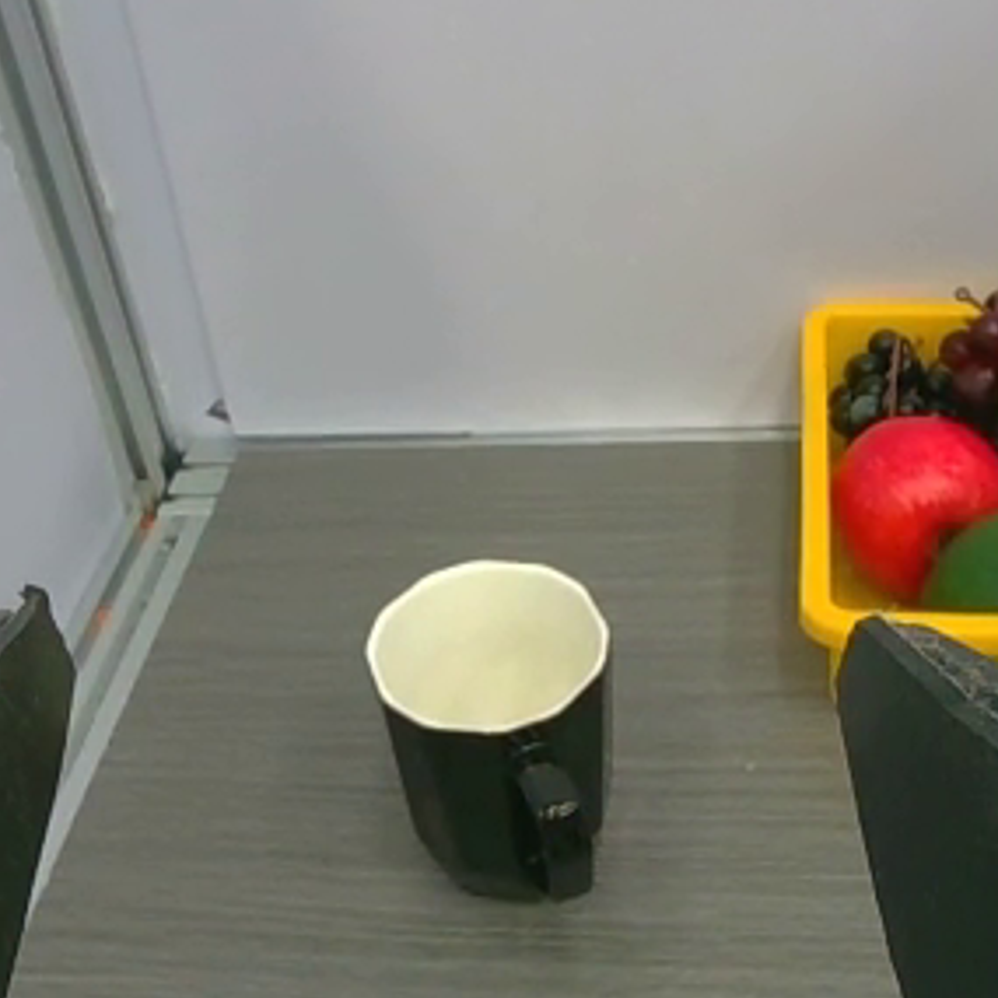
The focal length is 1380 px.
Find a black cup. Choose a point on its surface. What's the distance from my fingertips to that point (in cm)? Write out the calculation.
Where the fingertips would meet: at (462, 656), depth ≈ 14.9 cm
Black cup: at (484, 663), depth ≈ 51.0 cm
Forward = object depth - fingertip depth = 51.0 - 14.9 = 36.1 cm
Right of the fingertips ≈ 0.0 cm
Down from the fingertips ≈ 4.7 cm
Straight-line distance = √(forward² + right² + down²) = √(36.1² + 0.0² + 4.7²) = 36.4 cm
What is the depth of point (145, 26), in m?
0.67
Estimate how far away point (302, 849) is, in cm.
54.6
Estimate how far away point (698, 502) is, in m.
0.70
